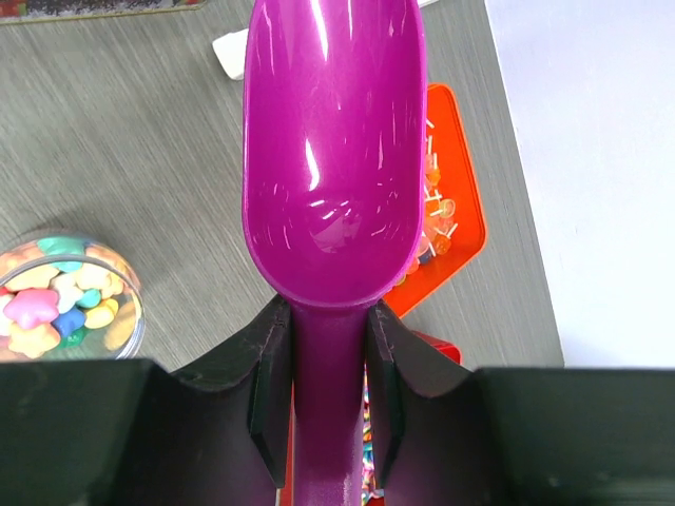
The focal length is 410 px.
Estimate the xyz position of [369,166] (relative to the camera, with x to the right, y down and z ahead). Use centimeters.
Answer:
(1.0, -2.8, 13.5)

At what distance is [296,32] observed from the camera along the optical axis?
125mm

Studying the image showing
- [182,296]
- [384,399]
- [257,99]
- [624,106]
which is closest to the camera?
[384,399]

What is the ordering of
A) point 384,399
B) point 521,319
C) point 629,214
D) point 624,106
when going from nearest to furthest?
point 384,399
point 624,106
point 629,214
point 521,319

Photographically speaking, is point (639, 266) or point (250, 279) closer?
point (250, 279)

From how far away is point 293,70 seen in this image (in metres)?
0.128

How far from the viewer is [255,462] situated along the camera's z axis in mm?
69

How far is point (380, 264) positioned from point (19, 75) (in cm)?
27.1

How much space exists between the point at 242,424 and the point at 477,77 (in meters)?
0.540

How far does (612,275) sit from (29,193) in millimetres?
659

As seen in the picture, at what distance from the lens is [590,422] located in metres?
0.031

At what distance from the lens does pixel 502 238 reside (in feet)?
1.875

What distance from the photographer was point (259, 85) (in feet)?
0.417

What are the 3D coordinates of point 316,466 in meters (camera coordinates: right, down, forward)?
(-0.007, 0.069, 0.132)

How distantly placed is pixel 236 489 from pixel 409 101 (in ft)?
0.366

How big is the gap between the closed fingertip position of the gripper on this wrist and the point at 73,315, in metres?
0.180

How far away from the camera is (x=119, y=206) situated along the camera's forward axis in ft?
0.962

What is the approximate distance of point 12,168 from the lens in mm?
256

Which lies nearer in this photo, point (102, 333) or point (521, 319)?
point (102, 333)

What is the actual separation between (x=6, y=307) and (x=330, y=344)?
193 mm

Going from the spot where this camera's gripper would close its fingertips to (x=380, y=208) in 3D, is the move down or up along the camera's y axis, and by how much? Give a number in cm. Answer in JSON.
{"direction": "up", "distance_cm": 3.2}

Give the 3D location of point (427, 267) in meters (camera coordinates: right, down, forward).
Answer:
(0.099, 0.016, 0.461)

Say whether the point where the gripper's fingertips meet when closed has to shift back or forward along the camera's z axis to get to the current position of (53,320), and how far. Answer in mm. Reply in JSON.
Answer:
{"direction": "forward", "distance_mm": 82}

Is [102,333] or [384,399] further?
[102,333]

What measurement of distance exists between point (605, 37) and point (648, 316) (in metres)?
0.371

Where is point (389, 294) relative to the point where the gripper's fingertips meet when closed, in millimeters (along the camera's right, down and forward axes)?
(56, 26, 285)

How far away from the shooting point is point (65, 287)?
232mm
